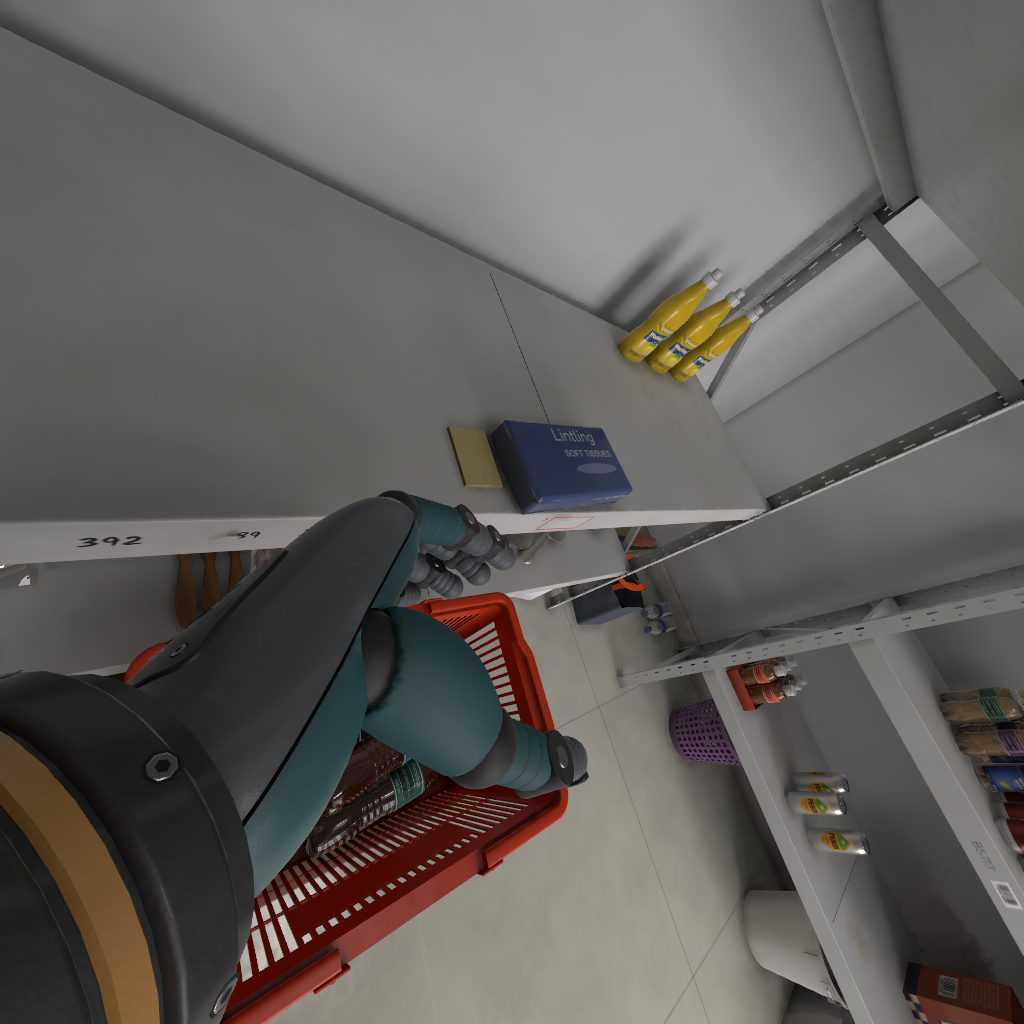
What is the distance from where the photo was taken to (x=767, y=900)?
4.882ft

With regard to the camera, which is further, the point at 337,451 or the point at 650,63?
the point at 650,63

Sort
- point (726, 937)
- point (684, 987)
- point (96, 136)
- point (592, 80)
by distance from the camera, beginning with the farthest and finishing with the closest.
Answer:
point (726, 937) → point (684, 987) → point (592, 80) → point (96, 136)

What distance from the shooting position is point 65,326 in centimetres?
28.8

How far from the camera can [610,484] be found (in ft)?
1.810

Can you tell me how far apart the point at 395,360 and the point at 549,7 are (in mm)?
461

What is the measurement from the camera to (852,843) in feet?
3.887

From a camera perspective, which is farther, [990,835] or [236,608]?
[990,835]

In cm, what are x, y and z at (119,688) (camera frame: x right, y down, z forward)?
(-5.7, 2.6, 6.0)

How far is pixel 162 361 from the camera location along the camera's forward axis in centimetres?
31.6

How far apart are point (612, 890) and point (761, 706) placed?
0.764m

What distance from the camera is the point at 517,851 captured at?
3.739ft

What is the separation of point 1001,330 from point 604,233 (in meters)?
1.390

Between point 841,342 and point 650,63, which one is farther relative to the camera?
point 841,342

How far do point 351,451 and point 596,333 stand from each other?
0.673m

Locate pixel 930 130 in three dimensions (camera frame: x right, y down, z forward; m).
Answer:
(0.625, -0.570, 0.617)

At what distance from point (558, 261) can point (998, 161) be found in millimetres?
600

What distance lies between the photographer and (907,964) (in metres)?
1.289

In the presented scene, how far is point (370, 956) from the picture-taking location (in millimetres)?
869

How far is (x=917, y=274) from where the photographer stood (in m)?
0.835

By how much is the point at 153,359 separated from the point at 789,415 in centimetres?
196.8

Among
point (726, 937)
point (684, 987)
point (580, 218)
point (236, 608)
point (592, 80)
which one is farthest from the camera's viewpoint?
point (726, 937)

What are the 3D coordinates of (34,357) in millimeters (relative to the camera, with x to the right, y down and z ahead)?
(-311, -101, 269)
